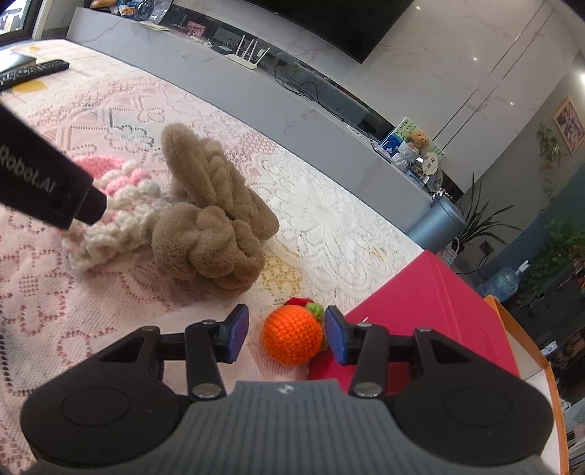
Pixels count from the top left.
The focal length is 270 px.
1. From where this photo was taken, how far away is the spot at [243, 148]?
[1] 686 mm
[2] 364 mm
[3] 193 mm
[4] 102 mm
2
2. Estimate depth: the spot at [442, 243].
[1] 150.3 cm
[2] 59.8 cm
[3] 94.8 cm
1
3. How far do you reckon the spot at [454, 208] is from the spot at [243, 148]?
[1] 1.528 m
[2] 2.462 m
1
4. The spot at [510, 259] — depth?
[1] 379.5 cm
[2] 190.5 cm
2
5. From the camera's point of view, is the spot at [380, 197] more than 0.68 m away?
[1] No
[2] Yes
2
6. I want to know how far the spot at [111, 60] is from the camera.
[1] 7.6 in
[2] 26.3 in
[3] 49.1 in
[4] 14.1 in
4
